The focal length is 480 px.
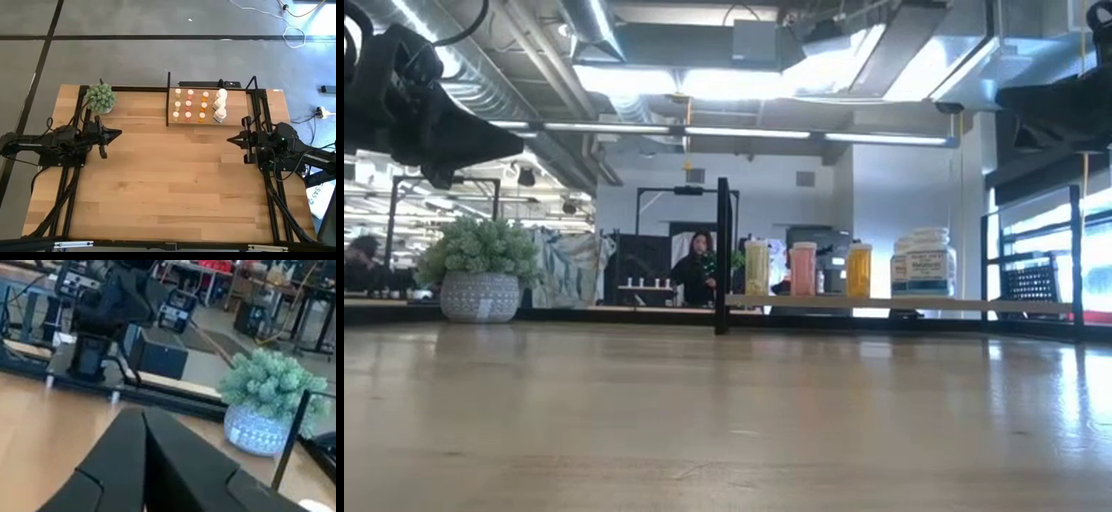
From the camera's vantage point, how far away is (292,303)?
18.193 ft

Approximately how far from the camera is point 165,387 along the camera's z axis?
0.85 m

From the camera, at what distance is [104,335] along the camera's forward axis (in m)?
0.76

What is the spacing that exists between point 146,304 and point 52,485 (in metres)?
0.24

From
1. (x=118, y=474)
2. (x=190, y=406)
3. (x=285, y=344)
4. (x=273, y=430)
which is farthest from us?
(x=285, y=344)

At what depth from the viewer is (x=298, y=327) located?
5.47 meters

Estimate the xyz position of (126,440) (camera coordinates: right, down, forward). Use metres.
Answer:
(-0.008, 0.010, 0.086)

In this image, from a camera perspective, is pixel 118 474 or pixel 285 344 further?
pixel 285 344

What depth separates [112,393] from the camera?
0.76 metres

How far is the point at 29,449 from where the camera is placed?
1.746 ft

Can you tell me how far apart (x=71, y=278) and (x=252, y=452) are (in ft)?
1.16

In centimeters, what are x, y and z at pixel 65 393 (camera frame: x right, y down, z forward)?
(-16.1, 1.1, 73.6)

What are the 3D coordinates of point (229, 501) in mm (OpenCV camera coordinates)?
(8, 15, 68)

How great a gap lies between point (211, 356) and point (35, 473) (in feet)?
13.67

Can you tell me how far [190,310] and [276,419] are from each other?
18.8 cm

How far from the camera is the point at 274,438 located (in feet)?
2.28

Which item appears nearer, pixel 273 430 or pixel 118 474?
pixel 118 474

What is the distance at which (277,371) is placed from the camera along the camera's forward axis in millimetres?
679

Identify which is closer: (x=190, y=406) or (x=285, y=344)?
(x=190, y=406)

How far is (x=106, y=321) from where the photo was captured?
2.427 feet

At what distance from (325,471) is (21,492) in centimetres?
46.0

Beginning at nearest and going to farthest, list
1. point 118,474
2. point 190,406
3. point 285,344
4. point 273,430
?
point 118,474 < point 273,430 < point 190,406 < point 285,344

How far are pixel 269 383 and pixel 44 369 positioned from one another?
1.130 ft
